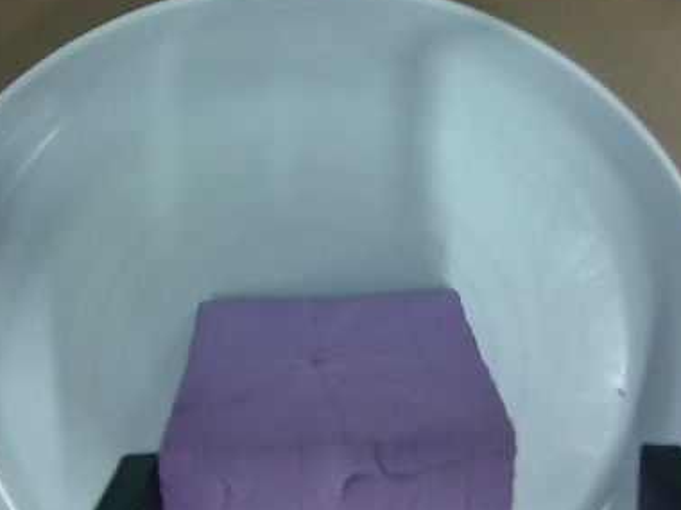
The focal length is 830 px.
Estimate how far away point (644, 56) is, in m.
0.193
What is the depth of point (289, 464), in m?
0.143
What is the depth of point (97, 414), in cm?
20.4
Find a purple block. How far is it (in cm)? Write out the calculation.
Location: (337, 451)
Opposite edges: (162, 446), (513, 446)
Size in the image = 513 − 162 = 351 px
Actual size ≈ 6.1 cm
Distance from the camera = focal length × actual size / size in the image = 830 × 6.1 / 351 = 14.4 cm
